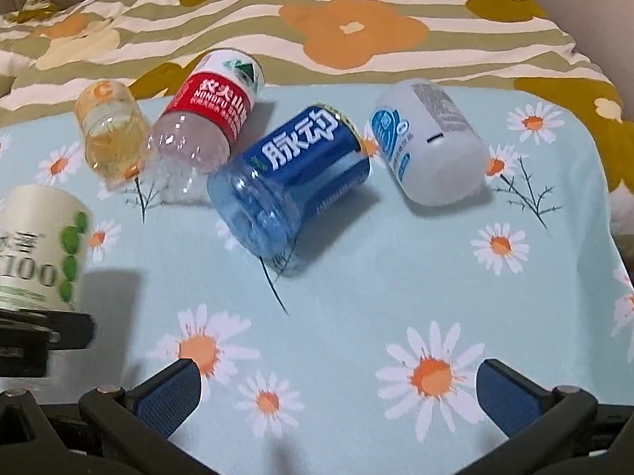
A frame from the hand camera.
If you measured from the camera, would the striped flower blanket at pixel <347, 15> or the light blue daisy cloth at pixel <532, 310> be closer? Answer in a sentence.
Between the striped flower blanket at pixel <347, 15> and the light blue daisy cloth at pixel <532, 310>, the one closer to the camera is the light blue daisy cloth.
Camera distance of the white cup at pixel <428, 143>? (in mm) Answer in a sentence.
The white cup at pixel <428, 143> sits 243 mm from the camera.
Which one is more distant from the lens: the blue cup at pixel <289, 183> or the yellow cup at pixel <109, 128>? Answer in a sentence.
In terms of distance to the camera, between the blue cup at pixel <289, 183> and the yellow cup at pixel <109, 128> the larger belongs to the yellow cup.
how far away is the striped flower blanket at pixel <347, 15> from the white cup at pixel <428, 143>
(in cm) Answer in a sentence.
From the white cup at pixel <428, 143> to the striped flower blanket at pixel <347, 15> it is 69.2 cm.
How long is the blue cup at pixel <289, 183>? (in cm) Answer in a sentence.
The maximum extent of the blue cup at pixel <289, 183> is roughly 10.1 cm.
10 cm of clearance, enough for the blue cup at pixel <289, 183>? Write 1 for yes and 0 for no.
1
